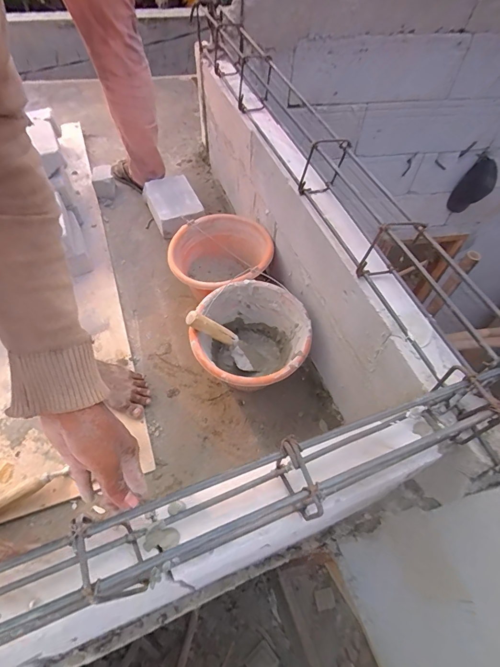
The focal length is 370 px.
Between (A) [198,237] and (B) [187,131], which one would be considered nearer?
(A) [198,237]

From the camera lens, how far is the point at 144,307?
1.018 meters

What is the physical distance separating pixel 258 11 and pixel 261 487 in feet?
4.143

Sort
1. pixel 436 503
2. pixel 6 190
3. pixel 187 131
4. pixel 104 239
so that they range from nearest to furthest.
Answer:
pixel 6 190, pixel 436 503, pixel 104 239, pixel 187 131

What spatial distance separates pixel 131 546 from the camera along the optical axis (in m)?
0.396

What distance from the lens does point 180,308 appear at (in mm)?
1011

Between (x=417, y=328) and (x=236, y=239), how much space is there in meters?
0.559

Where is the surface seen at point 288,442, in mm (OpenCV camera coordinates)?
(35, 101, 342)

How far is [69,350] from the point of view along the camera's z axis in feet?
1.132

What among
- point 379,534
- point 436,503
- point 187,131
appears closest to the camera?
point 436,503

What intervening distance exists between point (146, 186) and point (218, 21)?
0.481 metres

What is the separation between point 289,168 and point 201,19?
673mm

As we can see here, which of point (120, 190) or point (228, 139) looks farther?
point (120, 190)

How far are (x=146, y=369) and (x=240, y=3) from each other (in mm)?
1026

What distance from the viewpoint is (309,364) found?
901 mm

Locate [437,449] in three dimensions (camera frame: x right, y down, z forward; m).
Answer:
(0.230, 0.143, 0.457)

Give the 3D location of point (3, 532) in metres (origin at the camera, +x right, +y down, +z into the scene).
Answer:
(-0.468, 0.376, 0.703)

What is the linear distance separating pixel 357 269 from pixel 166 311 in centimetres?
56.8

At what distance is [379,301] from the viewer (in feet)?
1.920

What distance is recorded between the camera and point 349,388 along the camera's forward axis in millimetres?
751

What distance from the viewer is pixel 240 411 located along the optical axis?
857 mm

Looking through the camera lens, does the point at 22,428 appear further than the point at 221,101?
No

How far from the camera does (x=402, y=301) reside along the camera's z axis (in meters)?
0.596
